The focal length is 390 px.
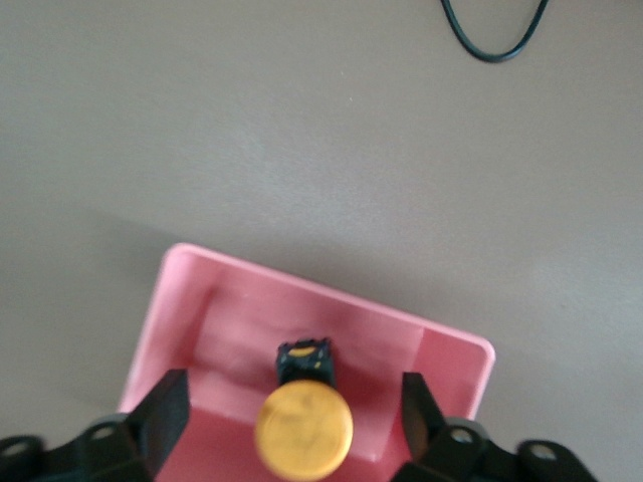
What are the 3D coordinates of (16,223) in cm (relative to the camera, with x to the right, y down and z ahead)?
(-17.7, -1.1, 22.2)

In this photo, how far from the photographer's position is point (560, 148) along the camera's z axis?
230mm

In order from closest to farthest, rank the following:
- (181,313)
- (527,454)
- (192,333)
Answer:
(527,454) → (181,313) → (192,333)

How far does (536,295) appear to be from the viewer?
0.23m

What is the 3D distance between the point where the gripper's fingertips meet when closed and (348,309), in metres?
0.07

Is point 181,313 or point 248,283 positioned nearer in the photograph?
point 181,313

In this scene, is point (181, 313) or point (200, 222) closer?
point (181, 313)

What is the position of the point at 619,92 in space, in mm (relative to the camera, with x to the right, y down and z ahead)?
(177, -90, 230)

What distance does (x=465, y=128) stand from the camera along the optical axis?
8.98 inches

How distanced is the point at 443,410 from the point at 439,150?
0.14 metres

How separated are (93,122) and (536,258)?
0.891 feet

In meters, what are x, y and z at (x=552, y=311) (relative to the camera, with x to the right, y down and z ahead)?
(0.138, 0.042, 0.233)

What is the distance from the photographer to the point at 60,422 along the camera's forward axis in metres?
0.23

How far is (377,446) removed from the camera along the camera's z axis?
23.1 centimetres

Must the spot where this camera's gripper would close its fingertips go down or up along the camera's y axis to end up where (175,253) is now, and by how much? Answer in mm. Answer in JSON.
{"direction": "up", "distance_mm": 55}

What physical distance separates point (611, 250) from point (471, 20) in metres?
0.16

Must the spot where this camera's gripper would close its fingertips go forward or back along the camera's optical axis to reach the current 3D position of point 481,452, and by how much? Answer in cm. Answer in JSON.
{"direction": "back", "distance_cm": 6.4}

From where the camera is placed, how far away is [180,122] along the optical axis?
0.732 ft

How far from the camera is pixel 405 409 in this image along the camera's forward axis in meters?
0.14

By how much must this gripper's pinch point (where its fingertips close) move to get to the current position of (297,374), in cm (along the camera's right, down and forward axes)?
(-0.2, 0.5, 2.8)

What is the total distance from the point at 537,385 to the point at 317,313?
0.462 ft

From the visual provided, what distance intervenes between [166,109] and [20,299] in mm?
139

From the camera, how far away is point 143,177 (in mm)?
223

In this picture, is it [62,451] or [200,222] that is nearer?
[62,451]

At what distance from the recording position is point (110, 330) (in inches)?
8.88

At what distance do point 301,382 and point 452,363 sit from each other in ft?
0.25

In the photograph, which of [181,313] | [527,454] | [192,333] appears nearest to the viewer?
[527,454]
